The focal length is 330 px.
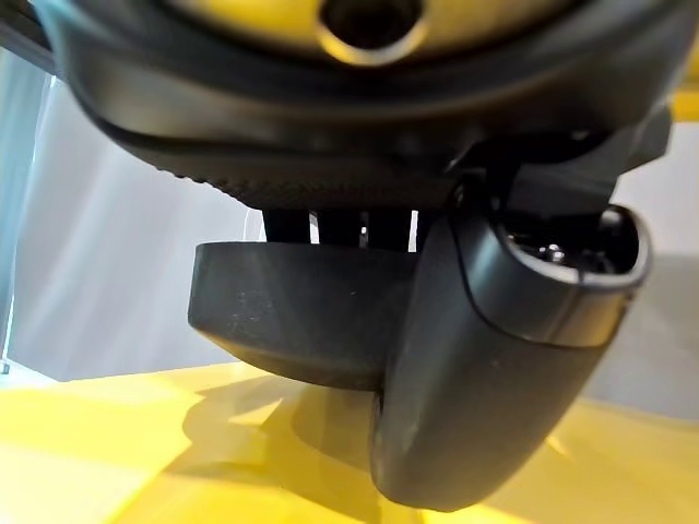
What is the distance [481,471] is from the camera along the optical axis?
0.280ft

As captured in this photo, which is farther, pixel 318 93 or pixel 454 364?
pixel 454 364

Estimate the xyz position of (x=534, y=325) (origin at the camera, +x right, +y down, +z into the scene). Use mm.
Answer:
(32, 10, 63)

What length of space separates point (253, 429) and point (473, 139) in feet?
0.553

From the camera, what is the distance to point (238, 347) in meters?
0.096

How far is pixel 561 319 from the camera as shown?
6.1 cm

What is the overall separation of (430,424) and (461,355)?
2.1cm

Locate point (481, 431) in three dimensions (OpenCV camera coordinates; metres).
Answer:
(0.027, 0.037, 0.079)

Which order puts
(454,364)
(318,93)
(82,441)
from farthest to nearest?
(82,441), (454,364), (318,93)

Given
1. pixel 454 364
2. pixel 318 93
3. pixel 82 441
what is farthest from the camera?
pixel 82 441

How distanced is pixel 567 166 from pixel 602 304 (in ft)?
0.086

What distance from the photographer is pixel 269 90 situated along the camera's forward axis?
51 millimetres

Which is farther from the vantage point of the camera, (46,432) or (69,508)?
(46,432)

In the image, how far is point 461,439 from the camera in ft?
0.265

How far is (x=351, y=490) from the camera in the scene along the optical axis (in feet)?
0.418

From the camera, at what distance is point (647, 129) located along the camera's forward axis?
0.069 meters

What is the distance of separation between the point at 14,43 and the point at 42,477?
0.185m

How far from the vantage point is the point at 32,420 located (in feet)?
0.434

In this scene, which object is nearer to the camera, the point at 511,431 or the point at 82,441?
the point at 511,431

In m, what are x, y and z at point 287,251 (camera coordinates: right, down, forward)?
(-0.021, -0.006, 0.090)

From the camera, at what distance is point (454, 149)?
62mm

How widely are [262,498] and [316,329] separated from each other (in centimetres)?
7.8

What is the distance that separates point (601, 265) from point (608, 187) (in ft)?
0.050
